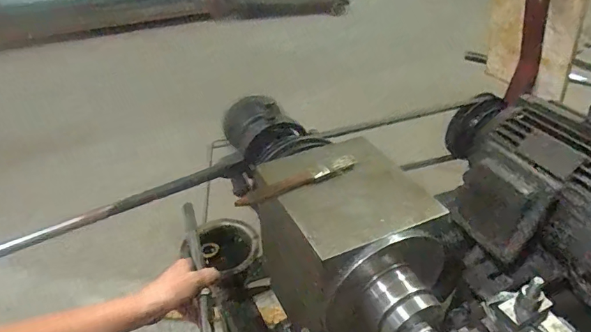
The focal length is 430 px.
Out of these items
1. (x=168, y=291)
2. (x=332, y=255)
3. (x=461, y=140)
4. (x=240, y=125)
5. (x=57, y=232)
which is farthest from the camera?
(x=461, y=140)

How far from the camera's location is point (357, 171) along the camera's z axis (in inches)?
19.92

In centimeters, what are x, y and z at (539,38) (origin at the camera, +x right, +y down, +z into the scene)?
(48.1, -25.0, 85.0)

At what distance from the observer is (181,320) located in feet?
4.885

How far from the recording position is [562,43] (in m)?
0.800

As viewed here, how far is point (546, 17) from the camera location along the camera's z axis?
80.5 centimetres

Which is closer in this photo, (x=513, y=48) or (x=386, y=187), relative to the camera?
(x=386, y=187)

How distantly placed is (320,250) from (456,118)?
1.661ft

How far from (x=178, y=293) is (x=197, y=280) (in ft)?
0.100

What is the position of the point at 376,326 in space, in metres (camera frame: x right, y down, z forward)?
(0.082, 0.163, 0.429)

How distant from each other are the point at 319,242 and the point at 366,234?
5.0 centimetres

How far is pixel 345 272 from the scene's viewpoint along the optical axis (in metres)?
0.415

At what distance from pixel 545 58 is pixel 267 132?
1.913 feet

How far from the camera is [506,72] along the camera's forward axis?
990 millimetres

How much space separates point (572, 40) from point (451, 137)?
274mm

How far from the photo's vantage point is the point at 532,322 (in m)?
0.415

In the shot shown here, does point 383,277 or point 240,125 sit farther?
point 240,125

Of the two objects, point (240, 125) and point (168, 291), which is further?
point (240, 125)

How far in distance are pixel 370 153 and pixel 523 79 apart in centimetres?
58.2

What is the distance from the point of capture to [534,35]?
2.800 feet

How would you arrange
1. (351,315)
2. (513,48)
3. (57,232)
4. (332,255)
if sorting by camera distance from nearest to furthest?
(332,255)
(351,315)
(57,232)
(513,48)

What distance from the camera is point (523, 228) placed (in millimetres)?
563

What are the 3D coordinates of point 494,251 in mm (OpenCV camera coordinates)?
(288, 124, 615)
